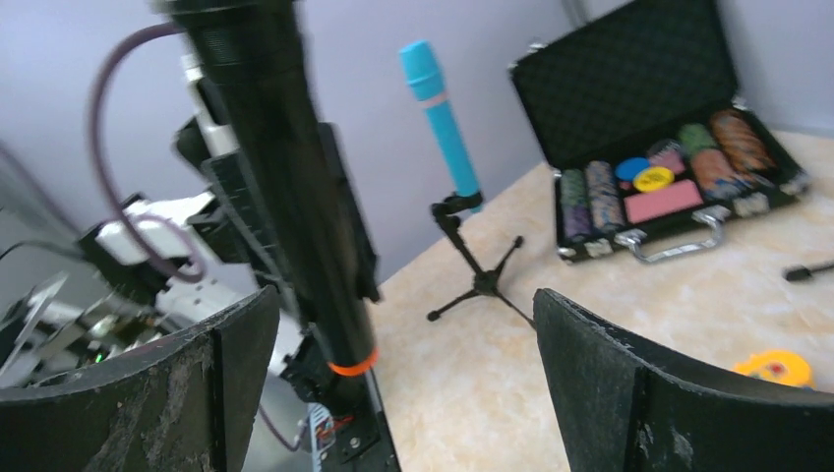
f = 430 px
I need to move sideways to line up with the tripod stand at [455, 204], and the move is 2.3 in right.
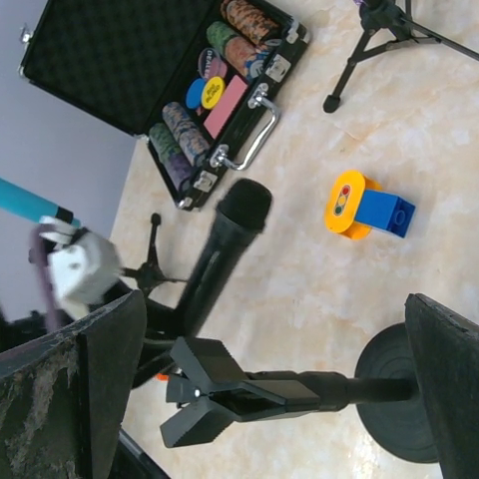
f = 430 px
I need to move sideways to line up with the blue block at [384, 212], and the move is 3.6 in right.
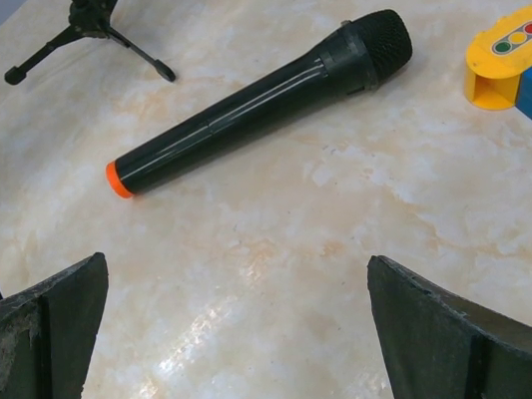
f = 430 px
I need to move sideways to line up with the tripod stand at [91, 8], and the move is 5.9 in left.
